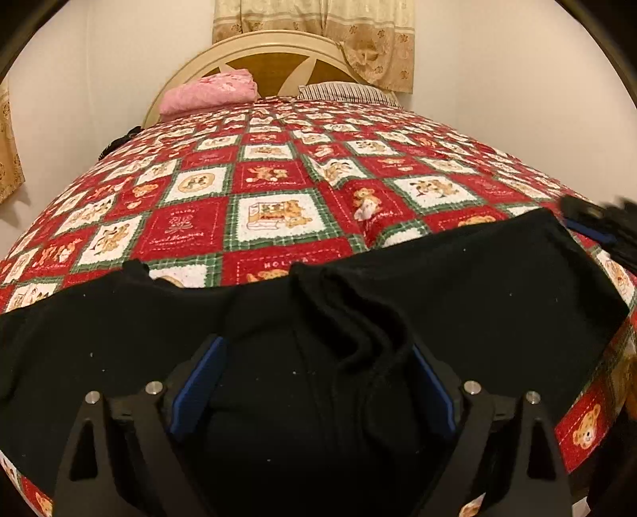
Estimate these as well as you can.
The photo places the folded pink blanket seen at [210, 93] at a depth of 955 millimeters.
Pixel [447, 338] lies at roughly 102 millimeters from the camera.
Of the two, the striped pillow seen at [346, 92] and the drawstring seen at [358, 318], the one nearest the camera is the drawstring.
